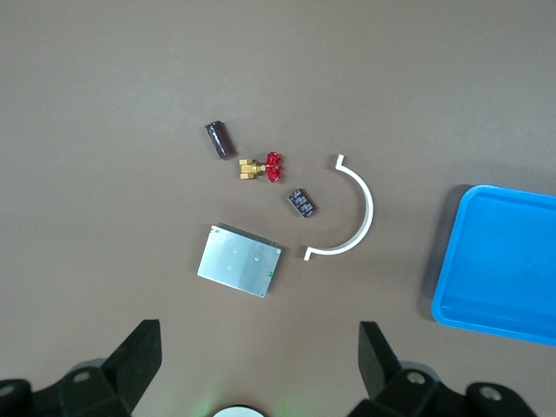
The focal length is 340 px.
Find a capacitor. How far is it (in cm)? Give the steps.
Location: (219, 135)
Opposite edges: (213, 122), (229, 156)
Span in the image = √((229 − 213)² + (156 − 122)²) = 38 px
Actual span ≈ 6.5 cm
Depth = focal length × actual span / span in the image = 340 × 6.5 / 38 = 58.2 cm
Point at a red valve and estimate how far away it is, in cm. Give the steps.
Location: (273, 160)
Opposite edges: (274, 151), (274, 182)
Span in the image = 182 − 151 = 31 px
Actual span ≈ 5.1 cm
Depth = focal length × actual span / span in the image = 340 × 5.1 / 31 = 55.9 cm
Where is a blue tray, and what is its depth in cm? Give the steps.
Location: (497, 281)
Opposite edges: (492, 334), (518, 191)
Span in the image = √((518 − 492)² + (334 − 191)²) = 145 px
Actual span ≈ 26.1 cm
Depth = focal length × actual span / span in the image = 340 × 26.1 / 145 = 61.2 cm
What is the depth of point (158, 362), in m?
0.153
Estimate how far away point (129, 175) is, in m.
0.621
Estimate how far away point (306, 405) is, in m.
0.687
